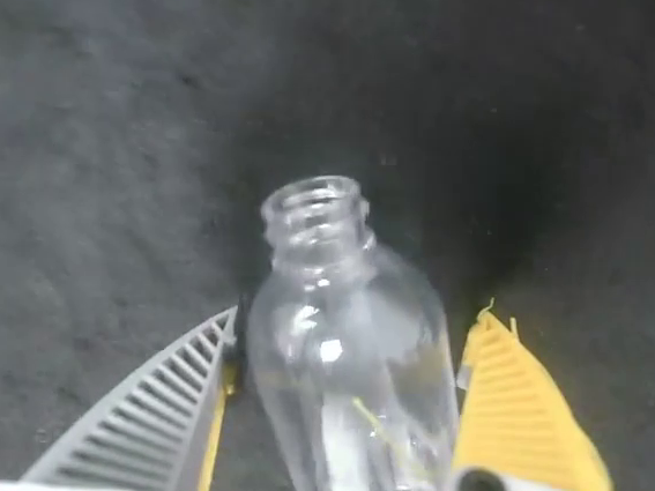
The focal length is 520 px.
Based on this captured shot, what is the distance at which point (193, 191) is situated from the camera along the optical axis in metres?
0.120

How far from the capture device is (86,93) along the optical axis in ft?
0.360

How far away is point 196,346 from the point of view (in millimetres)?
112

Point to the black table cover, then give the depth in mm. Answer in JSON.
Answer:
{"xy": [82, 119], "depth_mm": 112}

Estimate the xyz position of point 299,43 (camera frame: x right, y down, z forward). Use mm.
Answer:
(-6, -42, 110)

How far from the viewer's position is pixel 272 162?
4.67 inches

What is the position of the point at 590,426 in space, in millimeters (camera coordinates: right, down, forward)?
(76, 53, 157)

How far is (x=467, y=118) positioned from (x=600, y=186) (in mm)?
36

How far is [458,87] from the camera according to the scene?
0.378 feet

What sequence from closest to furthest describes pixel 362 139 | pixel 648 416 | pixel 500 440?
pixel 500 440 < pixel 362 139 < pixel 648 416

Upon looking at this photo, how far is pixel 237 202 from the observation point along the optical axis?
0.398 feet

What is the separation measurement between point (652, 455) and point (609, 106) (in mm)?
111

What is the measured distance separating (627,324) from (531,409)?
0.062 m

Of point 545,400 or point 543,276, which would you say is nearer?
point 545,400

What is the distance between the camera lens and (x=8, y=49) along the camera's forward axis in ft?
0.346

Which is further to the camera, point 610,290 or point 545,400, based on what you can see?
point 610,290

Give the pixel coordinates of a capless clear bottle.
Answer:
[347, 374]

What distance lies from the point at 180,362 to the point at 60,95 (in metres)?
0.062

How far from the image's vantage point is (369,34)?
110mm
